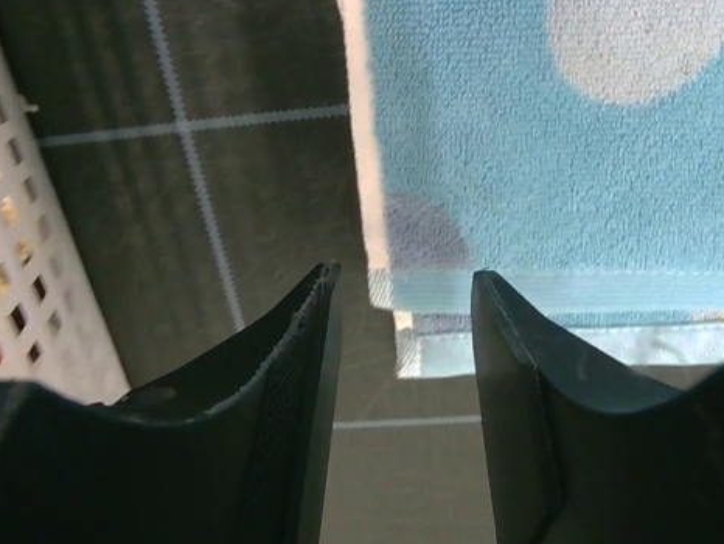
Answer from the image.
The towel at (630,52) lies to the gripper's right.
Counting only the direction the gripper points, the towel is ahead of the jaw tips by 4.0 cm.
